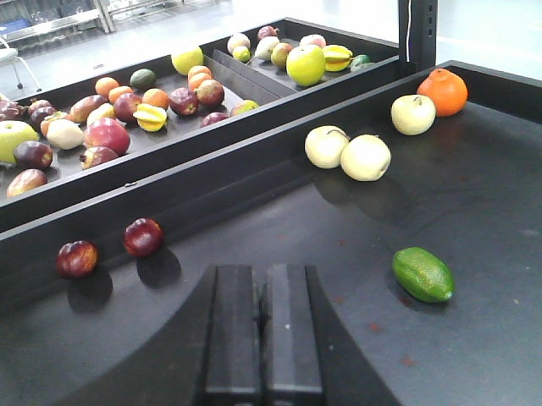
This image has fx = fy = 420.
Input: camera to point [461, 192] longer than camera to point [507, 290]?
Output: yes
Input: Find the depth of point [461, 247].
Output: 58.4 centimetres
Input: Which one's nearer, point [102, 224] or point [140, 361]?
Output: point [140, 361]
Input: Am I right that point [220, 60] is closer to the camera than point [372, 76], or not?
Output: no
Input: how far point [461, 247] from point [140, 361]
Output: 59.3 centimetres
